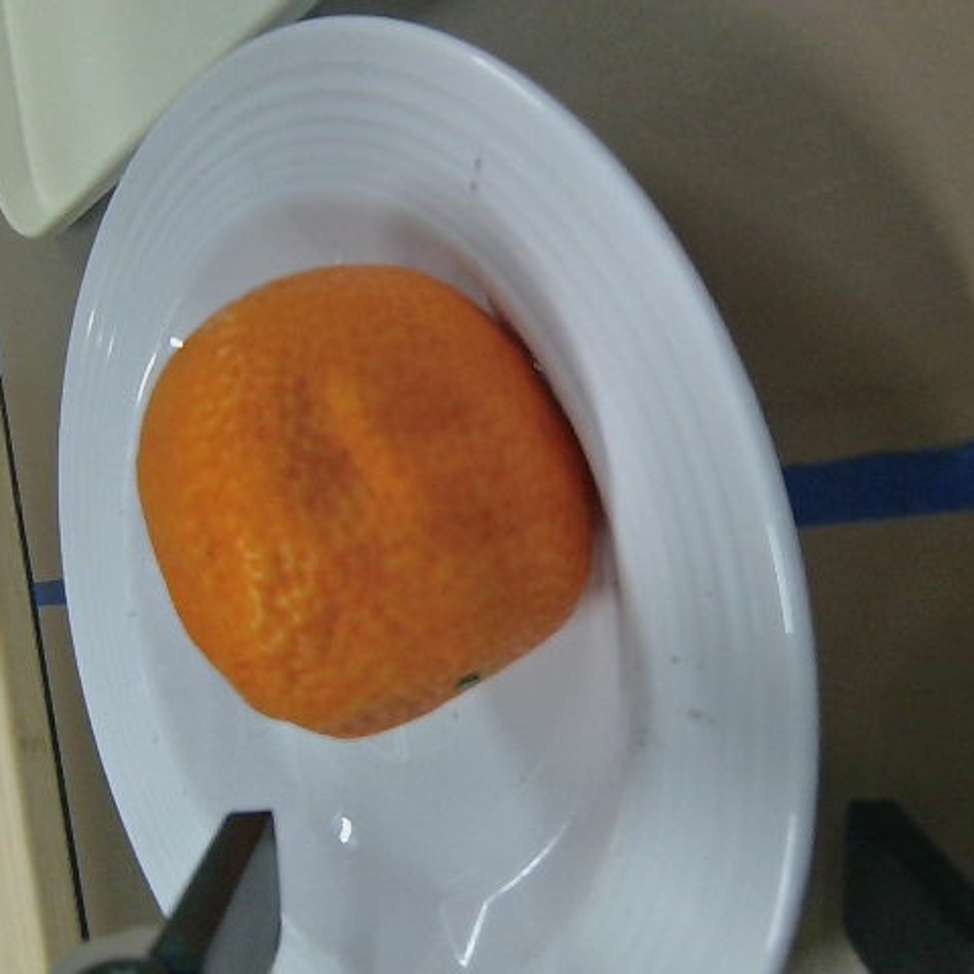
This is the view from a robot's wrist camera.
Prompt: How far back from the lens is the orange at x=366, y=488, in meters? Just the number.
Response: 0.128

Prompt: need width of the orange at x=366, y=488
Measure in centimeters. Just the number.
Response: 6.5

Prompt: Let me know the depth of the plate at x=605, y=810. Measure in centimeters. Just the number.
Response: 15.3

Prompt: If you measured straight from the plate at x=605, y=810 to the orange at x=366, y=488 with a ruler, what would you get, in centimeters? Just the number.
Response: 6.8

